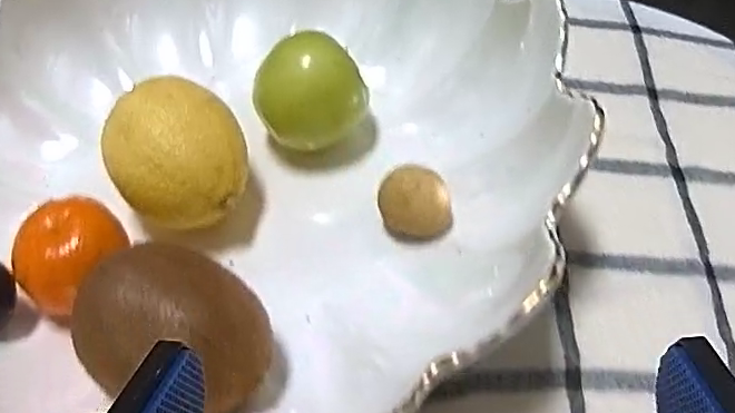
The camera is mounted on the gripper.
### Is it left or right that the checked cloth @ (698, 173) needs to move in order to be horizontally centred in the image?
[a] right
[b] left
b

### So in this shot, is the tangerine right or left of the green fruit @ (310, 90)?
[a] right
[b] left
b

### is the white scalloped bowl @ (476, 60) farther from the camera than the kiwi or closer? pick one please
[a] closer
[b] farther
b

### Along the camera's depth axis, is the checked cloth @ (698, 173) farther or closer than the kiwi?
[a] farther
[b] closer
a

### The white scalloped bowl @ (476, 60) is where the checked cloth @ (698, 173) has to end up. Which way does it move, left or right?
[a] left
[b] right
a

